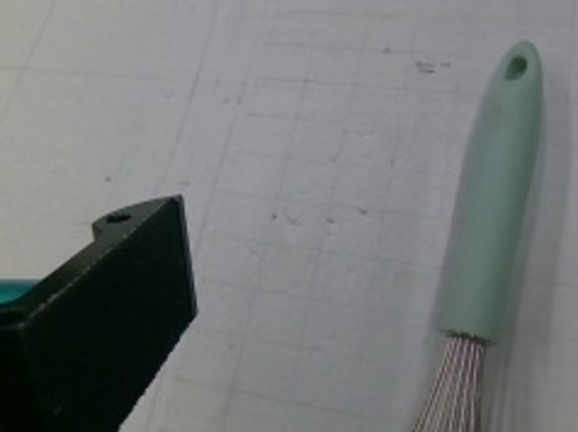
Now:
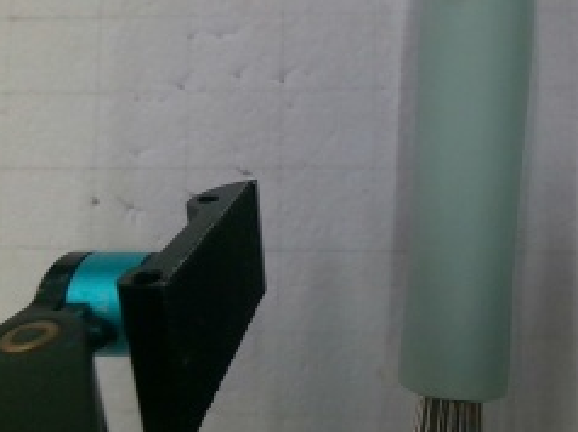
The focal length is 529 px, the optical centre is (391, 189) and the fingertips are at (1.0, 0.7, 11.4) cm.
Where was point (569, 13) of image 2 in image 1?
[565, 145]
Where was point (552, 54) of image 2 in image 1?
[552, 166]
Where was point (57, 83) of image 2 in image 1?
[266, 150]
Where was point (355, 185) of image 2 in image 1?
[426, 227]
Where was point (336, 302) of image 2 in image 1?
[404, 293]
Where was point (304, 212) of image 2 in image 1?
[393, 239]
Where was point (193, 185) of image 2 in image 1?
[331, 215]
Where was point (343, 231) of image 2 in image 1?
[415, 252]
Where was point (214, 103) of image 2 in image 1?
[352, 171]
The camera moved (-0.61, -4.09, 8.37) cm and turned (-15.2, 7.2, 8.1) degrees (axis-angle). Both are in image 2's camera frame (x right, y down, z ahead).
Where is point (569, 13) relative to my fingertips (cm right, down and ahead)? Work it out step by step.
In image 1: (565, 145)
Lens distortion: small
Corrected for the turn = (565, 145) rotated by (15.2, -7.2, -8.1) degrees = (484, -20)
Parallax in x = 484 - 569 = -85 px
Pixels from centre = 484 - 391 = 93 px
Depth = (focal length * move right - pixels from centre * move ahead) / parallax = (529 * (-0.61) - 93 * 8.37) / (-85) = (-322.69 - 778.41) / (-85) = -1101.1 / (-85) = 13.0 cm
Right of the camera = (x - centre x) * depth / focal length = (569 - 391) * 13.0 / 529 = 4.4 cm
Down from the camera = (y - centre y) * depth / focal length = (13 - 189) * 13.0 / 529 = -4.3 cm
Offset = (right, down, depth) - fingertips = (4.4, -4.3, 13.0) - (1.0, 0.7, 11.4) = (3.4, -5.0, 1.6) cm
Between the fingers? no
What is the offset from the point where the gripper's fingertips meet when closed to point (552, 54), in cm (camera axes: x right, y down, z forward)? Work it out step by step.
In image 1: (552, 166)
Lens distortion: small
Corrected for the turn = (552, 166) rotated by (15.2, -7.2, -8.1) degrees = (473, 5)
Parallax in x = 473 - 552 = -79 px
Pixels from centre = 473 - 391 = 82 px
Depth = (focal length * move right - pixels from centre * move ahead) / parallax = (529 * (-0.61) - 82 * 8.37) / (-79) = (-322.69 - 686.34) / (-79) = -1009.03 / (-79) = 12.8 cm
Right of the camera = (x - centre x) * depth / focal length = (552 - 391) * 12.8 / 529 = 3.9 cm
Down from the camera = (y - centre y) * depth / focal length = (54 - 189) * 12.8 / 529 = -3.3 cm
Offset = (right, down, depth) - fingertips = (3.9, -3.3, 12.8) - (1.0, 0.7, 11.4) = (2.9, -4.0, 1.4) cm
Between the fingers? no
